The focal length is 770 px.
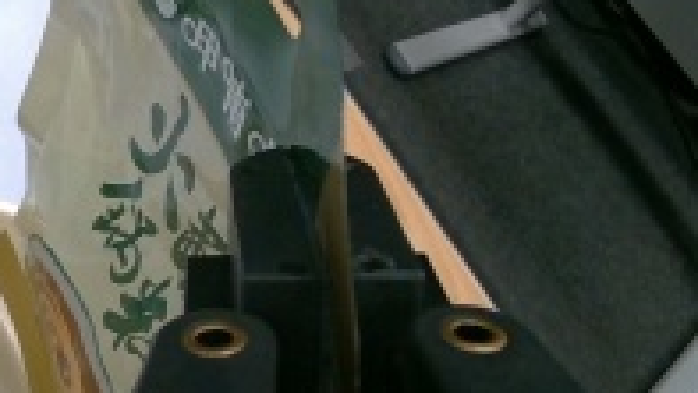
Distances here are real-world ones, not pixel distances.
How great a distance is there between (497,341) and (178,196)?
0.075 metres

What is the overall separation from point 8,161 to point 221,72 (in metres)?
0.209

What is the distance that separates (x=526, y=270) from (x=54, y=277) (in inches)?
54.13

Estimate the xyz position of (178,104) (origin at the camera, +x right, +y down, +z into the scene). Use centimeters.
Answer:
(-2.9, -1.5, 12.7)

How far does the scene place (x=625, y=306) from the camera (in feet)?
5.237

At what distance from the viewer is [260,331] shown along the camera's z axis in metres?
0.072

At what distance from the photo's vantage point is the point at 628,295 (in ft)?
5.299

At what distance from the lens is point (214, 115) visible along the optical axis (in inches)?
4.66

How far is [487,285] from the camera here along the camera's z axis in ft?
4.651

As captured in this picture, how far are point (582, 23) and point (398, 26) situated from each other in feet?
2.014

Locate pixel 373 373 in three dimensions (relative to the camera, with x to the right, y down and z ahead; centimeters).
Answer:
(0.2, 1.8, 8.1)

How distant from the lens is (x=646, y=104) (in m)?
1.974

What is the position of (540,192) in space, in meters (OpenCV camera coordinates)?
(0.369, -0.009, 1.605)

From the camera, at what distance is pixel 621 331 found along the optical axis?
1.561m

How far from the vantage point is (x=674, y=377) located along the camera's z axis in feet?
5.037

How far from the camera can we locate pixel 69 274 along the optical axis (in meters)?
0.169
